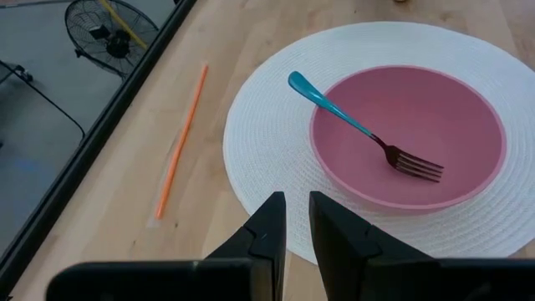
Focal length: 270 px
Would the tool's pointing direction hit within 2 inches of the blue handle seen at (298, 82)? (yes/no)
Yes.

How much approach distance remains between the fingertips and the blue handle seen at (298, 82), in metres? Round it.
0.16 metres.

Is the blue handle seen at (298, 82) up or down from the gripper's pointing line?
Up.

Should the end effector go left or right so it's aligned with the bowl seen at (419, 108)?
Right.

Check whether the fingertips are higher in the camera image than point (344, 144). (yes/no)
No.

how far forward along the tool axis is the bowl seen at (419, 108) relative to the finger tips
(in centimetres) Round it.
17 centimetres.

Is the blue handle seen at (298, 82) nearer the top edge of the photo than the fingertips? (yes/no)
Yes.

